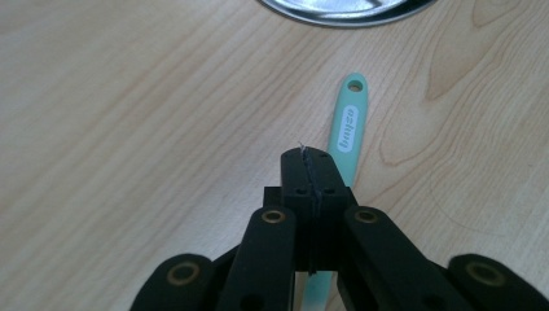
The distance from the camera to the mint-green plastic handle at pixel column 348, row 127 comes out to 13.4 cm.
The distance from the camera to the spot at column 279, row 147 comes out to 13.8 cm.
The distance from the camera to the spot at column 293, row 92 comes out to 14.8 cm.
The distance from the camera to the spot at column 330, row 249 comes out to 8.0 cm.
